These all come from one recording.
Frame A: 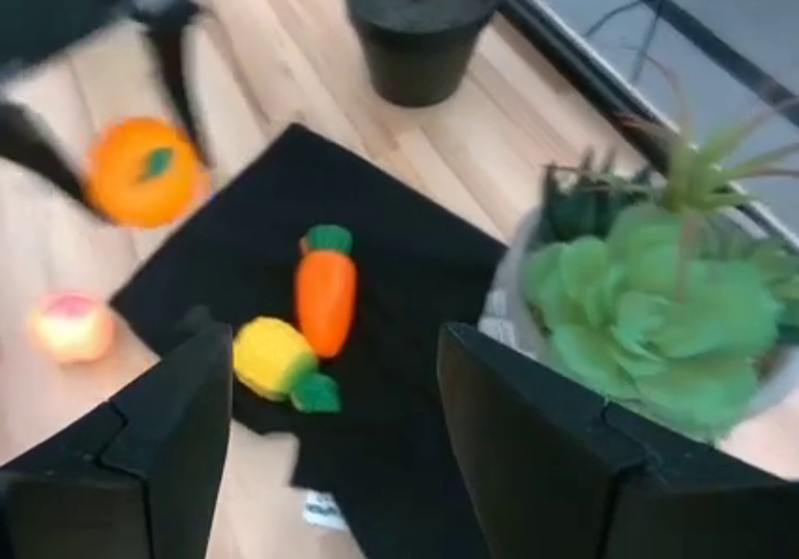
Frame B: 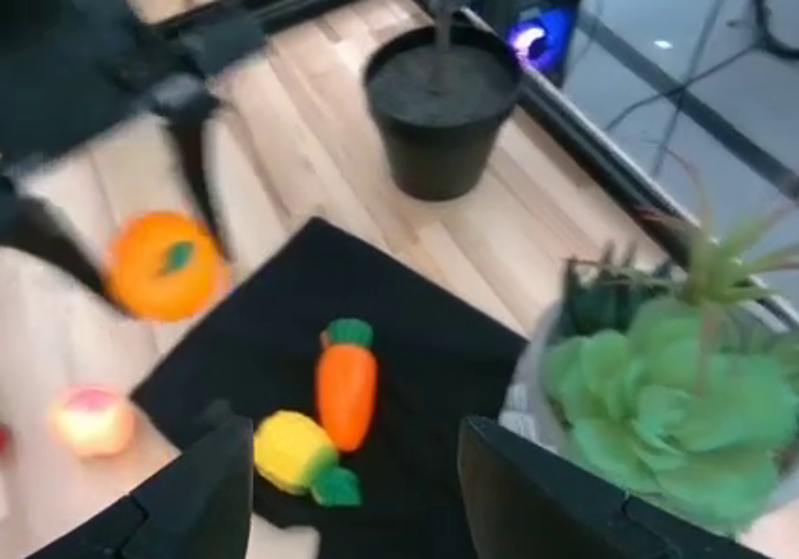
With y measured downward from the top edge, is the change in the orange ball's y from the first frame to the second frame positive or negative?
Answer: positive
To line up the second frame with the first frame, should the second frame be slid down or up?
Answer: up
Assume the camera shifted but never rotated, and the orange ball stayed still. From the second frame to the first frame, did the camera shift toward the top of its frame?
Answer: no
